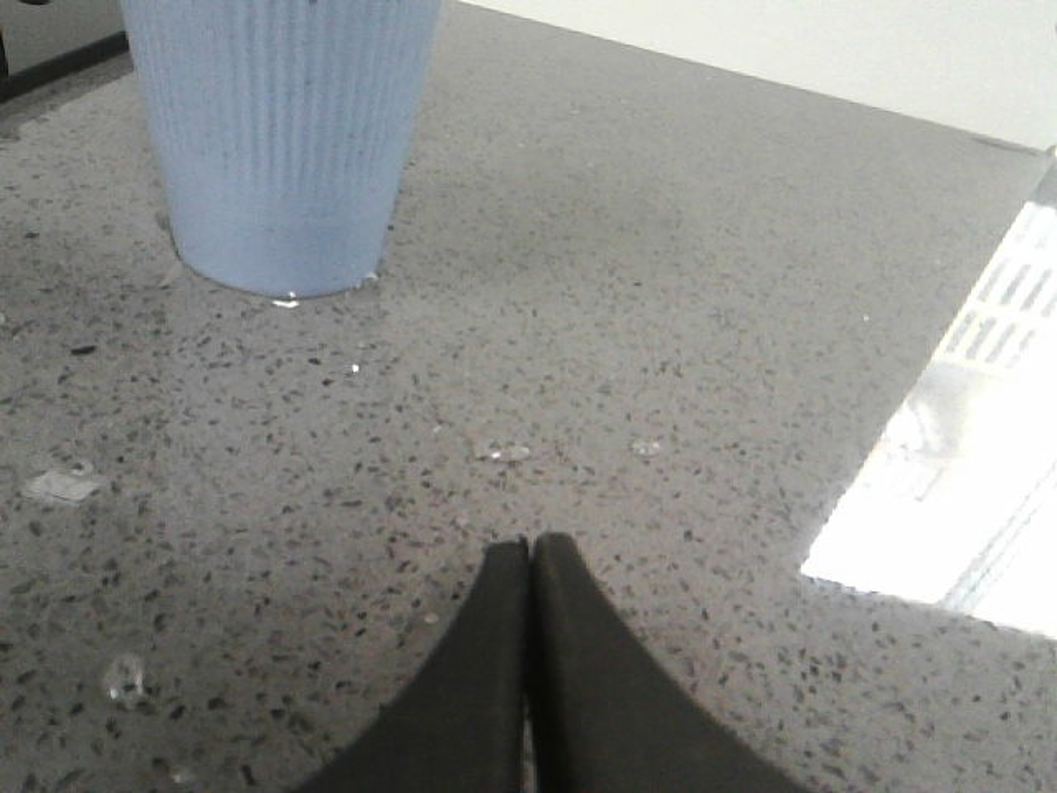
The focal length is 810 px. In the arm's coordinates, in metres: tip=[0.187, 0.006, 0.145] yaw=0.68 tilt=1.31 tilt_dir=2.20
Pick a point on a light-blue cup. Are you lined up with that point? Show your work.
Light-blue cup: pixel (284, 99)
Spot straight below the gripper: (505, 729)
Error right in the picture ~ -0.059 m
Error up in the picture ~ 0.105 m
Picture right, in the arm's axes = (cos(yaw), sin(yaw)) = (cos(0.68), sin(0.68)) = (0.778, 0.629)
Picture up, in the arm's axes = (-sin(yaw), cos(yaw)) = (-0.629, 0.778)
Move = error right * picture right + error up * picture up = -0.059 * (0.778, 0.629) + 0.105 * (-0.629, 0.778) = (-0.112, 0.045) m
New position = tip + move = (0.187, 0.006) + (-0.112, 0.045) = (0.075, 0.051) m
Distance to move = sqrt((-0.112)**2 + 0.045**2) = 0.121 m
Lined up (within 0.02 m)? 0.121 >= 0.02, so no
